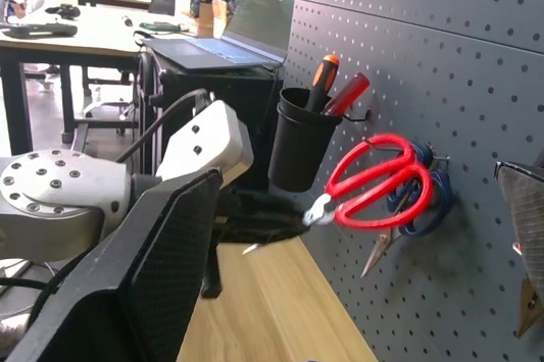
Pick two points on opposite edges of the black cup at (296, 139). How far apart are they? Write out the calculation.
Physical span ≈ 6.5 cm
Opposite edges: (276, 130), (324, 153)
Apparent span = √((324 − 276)² + (153 − 130)²) = 53 px
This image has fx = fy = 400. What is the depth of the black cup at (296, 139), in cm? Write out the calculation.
Depth = focal length × physical span / apparent span = 400 × 6.5 / 53 = 49.1 cm
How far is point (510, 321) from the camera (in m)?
0.312
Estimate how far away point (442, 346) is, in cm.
37.8
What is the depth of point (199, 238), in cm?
8.9
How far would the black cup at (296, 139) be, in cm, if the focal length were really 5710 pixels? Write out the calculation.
Depth = focal length × physical span / apparent span = 5710 × 6.5 / 53 = 700.3 cm
